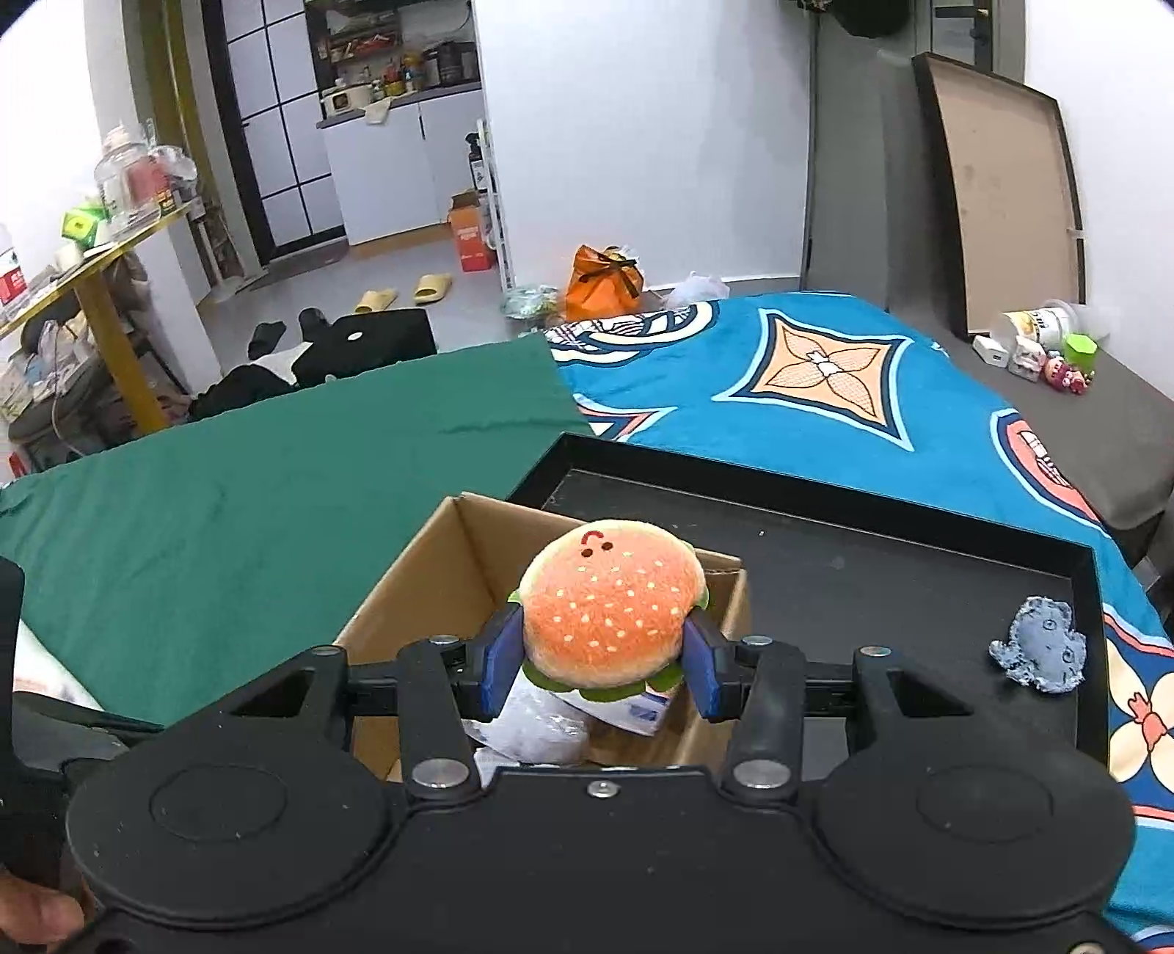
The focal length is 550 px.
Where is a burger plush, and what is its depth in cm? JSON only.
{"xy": [609, 597], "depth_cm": 12.4}
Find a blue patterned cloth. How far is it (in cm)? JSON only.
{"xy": [805, 385], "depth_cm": 47.9}
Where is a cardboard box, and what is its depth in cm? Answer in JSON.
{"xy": [475, 253], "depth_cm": 190.2}
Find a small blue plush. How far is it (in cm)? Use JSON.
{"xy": [1041, 654], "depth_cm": 23.3}
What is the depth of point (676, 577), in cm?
12.9
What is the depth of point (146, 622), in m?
0.337
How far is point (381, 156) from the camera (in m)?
2.027
